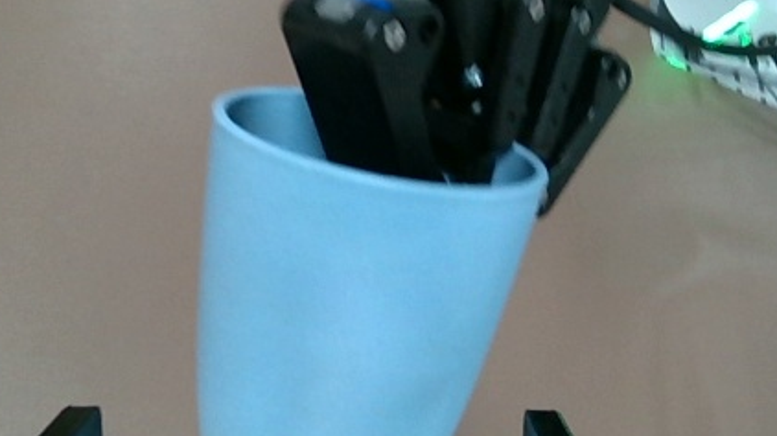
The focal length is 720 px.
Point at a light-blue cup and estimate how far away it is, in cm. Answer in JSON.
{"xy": [358, 287], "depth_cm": 17.7}
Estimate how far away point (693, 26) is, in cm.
89.6
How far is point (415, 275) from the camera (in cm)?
17.7
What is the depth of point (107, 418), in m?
0.477
